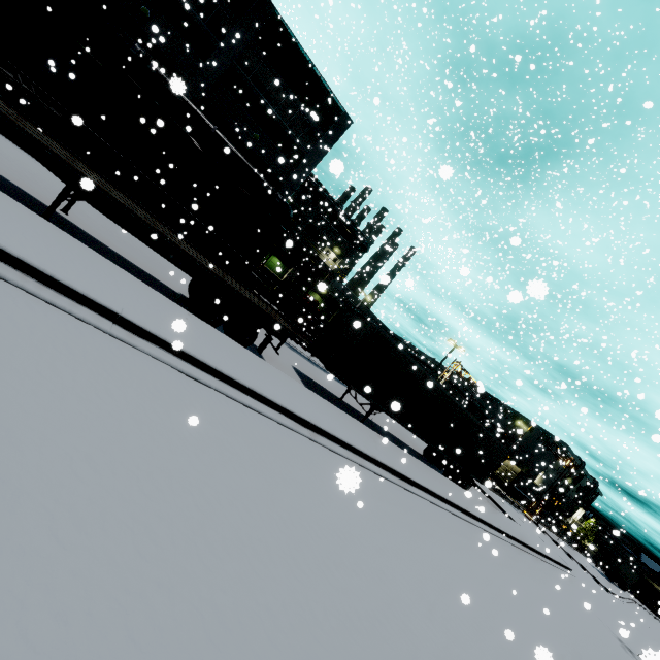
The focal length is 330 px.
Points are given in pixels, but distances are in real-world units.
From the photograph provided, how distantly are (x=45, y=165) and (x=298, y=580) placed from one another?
10.4 metres

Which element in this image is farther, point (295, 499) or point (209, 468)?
point (295, 499)

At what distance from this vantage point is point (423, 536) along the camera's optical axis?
26.9 feet

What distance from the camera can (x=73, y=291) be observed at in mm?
5367

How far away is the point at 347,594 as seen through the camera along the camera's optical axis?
4.25 meters

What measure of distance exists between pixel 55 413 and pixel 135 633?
7.25ft

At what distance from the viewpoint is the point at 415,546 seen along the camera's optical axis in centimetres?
732

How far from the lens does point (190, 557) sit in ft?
10.1

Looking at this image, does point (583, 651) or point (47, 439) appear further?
point (583, 651)

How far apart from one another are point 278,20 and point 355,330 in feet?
69.8

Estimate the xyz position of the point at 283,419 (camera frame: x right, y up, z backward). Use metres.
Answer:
(-1.11, -2.12, -7.83)

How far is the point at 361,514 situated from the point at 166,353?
16.4 feet

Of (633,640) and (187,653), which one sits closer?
(187,653)

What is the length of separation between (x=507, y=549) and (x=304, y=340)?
1688 centimetres

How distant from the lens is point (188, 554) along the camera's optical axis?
3.10m

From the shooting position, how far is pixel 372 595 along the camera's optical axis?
15.2ft

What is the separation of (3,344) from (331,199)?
1698 inches

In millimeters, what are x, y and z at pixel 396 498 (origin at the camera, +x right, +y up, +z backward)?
(1869, -4738, -9273)

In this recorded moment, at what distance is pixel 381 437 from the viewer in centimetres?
1389

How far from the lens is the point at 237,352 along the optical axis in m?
9.14

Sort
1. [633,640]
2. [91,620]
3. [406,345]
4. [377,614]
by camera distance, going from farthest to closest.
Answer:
[406,345], [633,640], [377,614], [91,620]

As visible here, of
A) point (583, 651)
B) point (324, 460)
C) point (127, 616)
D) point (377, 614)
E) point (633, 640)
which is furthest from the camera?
point (633, 640)

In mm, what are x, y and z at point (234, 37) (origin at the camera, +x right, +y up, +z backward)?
(-5831, 17871, -20172)
